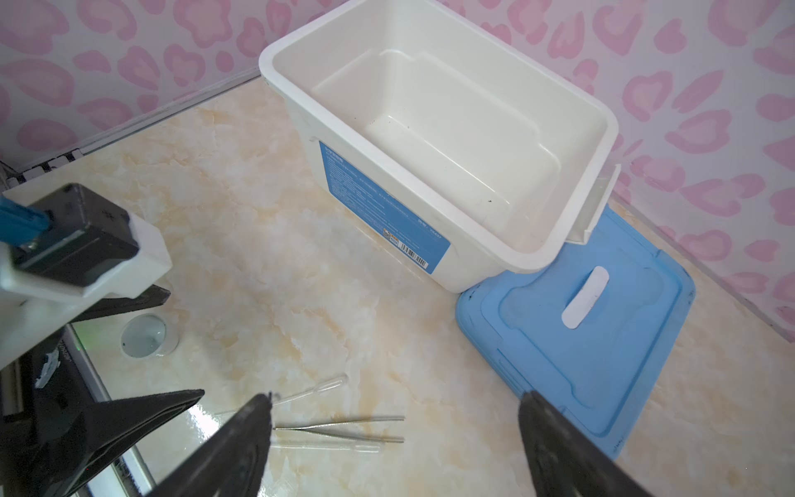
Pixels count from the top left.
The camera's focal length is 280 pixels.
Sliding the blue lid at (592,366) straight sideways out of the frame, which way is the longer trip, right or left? left
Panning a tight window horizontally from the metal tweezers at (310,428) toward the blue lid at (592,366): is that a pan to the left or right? right
